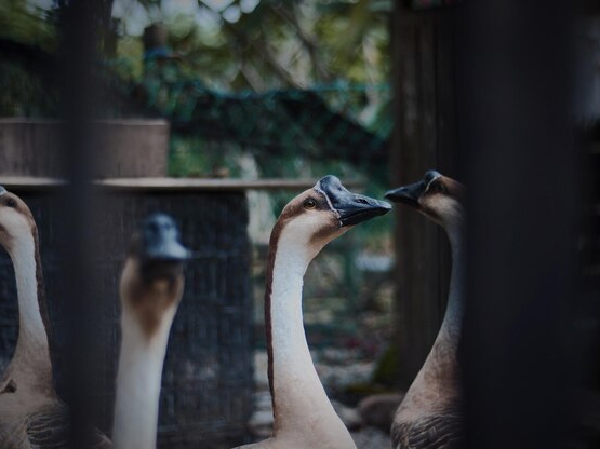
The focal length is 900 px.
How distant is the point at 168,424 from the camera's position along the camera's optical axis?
166 inches

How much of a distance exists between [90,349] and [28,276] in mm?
1428

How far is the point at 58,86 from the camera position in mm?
1031

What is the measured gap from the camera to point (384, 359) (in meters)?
5.94

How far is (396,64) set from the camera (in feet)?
16.9

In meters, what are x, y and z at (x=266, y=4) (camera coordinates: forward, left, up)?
(8.11, 0.30, 1.98)

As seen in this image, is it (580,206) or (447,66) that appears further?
(447,66)

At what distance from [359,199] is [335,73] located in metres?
8.47

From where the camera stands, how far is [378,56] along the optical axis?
11.0m

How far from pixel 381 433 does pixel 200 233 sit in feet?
4.87

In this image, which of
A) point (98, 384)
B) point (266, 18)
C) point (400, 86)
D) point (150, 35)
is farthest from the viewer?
point (266, 18)

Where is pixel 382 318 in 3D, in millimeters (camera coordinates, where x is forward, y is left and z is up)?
(8809, -806, -928)

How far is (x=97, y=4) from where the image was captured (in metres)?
1.11

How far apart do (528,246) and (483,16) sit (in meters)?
0.22

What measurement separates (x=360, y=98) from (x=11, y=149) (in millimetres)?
4130

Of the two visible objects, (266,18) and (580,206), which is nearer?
(580,206)

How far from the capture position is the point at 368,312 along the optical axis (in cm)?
903

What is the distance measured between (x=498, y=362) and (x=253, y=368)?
375cm

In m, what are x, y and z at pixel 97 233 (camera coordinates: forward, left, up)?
(1.07, 0.24, -0.01)

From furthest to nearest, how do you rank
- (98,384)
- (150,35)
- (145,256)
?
(150,35) > (145,256) > (98,384)

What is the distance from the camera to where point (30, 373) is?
233 centimetres

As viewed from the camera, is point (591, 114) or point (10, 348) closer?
point (10, 348)

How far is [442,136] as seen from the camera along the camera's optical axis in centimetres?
227
